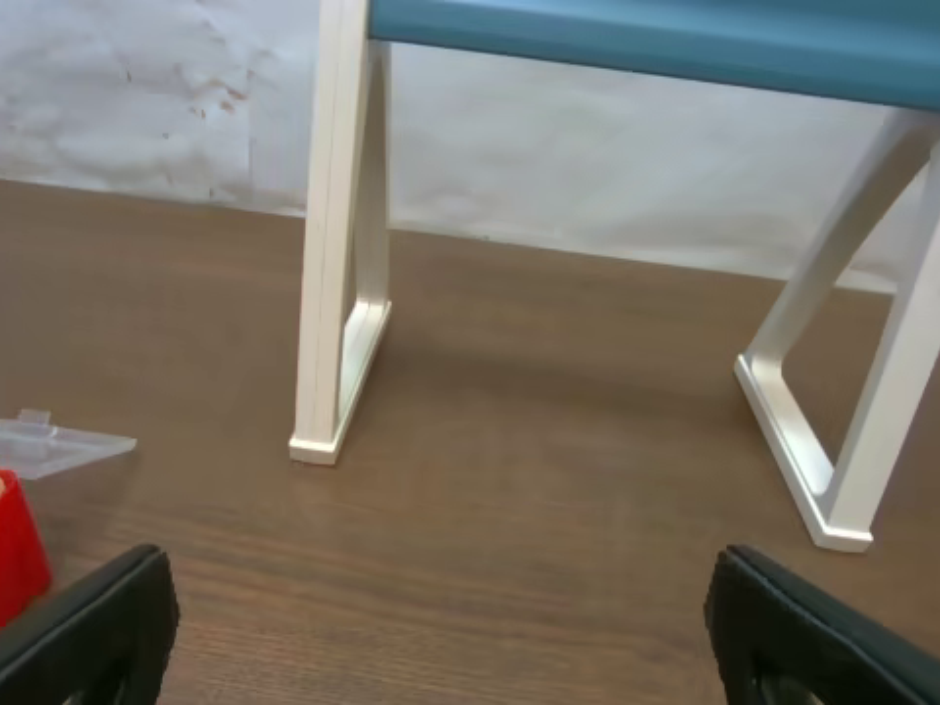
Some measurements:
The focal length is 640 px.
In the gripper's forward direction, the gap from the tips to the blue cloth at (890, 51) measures 22.0 centimetres.
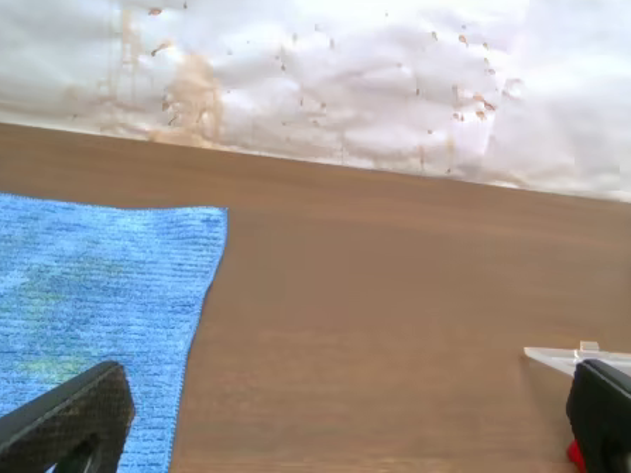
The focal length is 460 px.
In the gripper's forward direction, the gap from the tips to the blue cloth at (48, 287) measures 19.6 centimetres.
